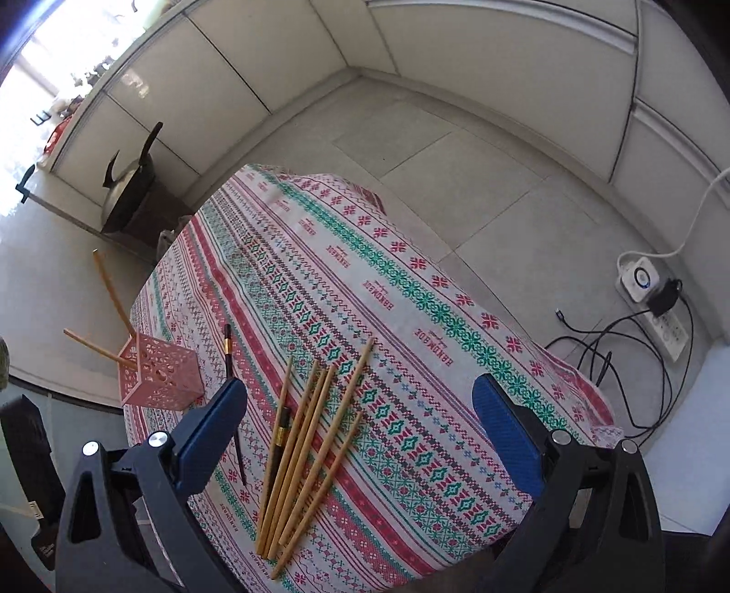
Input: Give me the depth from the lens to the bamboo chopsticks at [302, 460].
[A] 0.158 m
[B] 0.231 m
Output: B
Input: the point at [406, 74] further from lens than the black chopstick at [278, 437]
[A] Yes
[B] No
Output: A
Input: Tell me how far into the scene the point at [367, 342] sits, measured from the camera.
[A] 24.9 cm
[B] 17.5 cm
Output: A
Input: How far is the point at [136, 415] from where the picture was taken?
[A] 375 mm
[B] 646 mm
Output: A
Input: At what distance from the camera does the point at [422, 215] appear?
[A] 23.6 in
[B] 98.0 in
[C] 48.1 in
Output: A
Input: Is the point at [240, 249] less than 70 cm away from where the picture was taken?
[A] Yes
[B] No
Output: A
